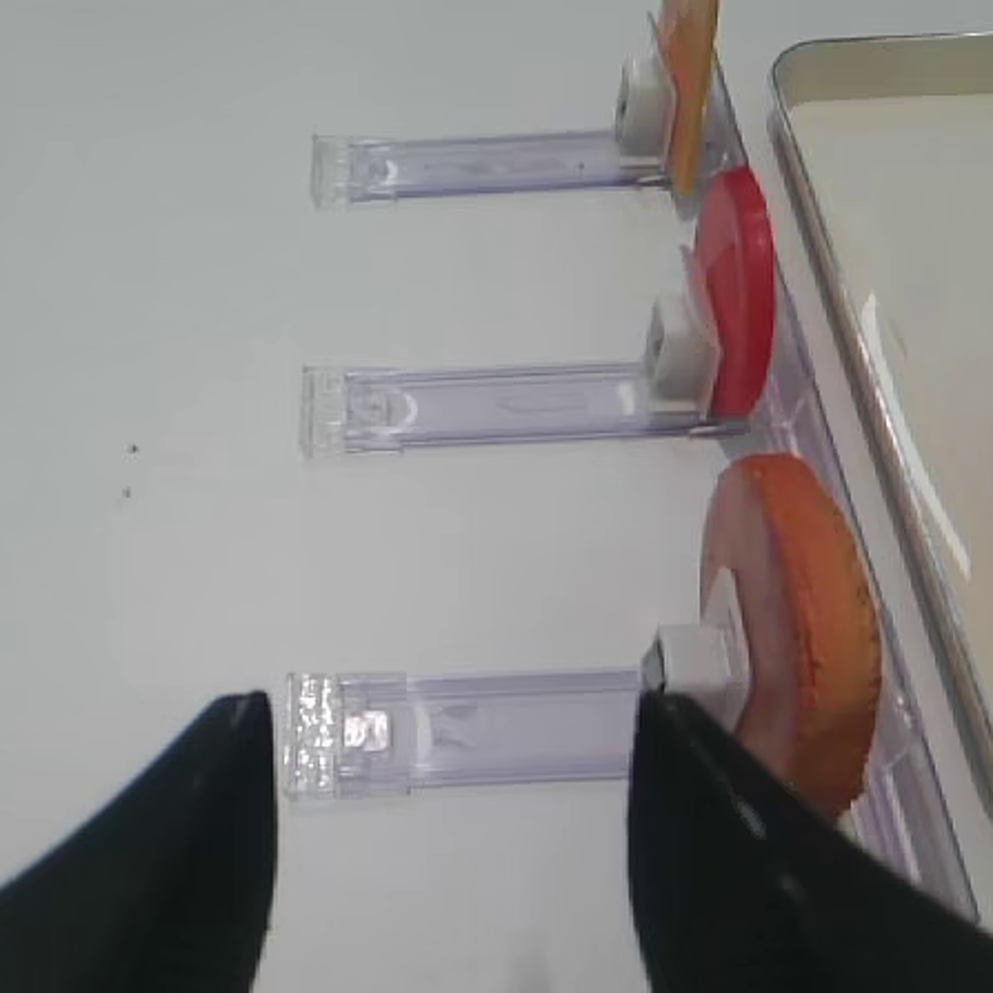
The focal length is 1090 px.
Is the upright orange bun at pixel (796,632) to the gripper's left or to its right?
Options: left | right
right
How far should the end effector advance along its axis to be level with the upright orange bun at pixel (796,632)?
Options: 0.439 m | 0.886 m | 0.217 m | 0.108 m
0.108 m
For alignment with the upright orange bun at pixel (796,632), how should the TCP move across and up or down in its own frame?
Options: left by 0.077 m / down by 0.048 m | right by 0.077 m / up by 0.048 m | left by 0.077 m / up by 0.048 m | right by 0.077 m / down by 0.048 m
right by 0.077 m / down by 0.048 m
